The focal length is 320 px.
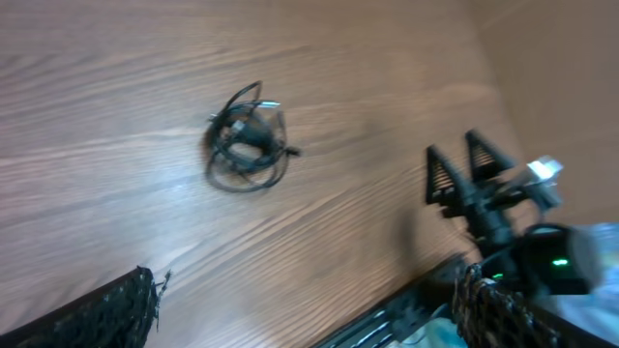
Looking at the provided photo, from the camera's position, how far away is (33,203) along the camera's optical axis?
35.4 centimetres

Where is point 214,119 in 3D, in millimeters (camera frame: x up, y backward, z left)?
(83, -473, 145)

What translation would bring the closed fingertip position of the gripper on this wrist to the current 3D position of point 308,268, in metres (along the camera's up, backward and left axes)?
(-0.115, -0.405, 0.003)

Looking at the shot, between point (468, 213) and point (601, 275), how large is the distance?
15.4 cm

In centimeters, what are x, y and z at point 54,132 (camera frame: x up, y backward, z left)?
(5.1, -37.7, 31.1)

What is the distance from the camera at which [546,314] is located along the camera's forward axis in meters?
0.07

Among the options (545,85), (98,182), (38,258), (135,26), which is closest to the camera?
(38,258)

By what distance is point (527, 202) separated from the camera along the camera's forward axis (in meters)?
0.85

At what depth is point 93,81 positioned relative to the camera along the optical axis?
410 mm

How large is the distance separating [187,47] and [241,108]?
128 mm

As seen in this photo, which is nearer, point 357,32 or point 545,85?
point 357,32

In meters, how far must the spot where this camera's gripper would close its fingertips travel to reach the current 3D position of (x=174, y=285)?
0.37

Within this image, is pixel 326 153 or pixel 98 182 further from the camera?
pixel 326 153

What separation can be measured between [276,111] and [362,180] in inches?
8.01

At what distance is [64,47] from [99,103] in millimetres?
83

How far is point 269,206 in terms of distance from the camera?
0.49 metres

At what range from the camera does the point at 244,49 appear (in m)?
0.53

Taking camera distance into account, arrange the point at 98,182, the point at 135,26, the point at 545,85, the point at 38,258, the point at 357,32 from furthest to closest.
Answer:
the point at 545,85, the point at 357,32, the point at 135,26, the point at 98,182, the point at 38,258

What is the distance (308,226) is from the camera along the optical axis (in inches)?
20.31

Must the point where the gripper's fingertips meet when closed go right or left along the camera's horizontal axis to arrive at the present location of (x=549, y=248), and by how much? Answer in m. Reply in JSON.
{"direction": "right", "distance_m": 0.284}

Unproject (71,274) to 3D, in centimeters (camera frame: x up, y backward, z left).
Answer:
(-11.4, -35.6, 27.4)

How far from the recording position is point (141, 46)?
1.475ft

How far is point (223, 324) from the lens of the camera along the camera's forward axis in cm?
42.3

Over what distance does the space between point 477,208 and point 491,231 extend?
0.138 feet

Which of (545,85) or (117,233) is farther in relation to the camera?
(545,85)

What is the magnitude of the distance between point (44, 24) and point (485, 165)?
2.089ft

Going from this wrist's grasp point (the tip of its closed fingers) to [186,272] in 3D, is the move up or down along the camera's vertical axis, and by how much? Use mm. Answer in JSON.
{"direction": "down", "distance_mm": 96}
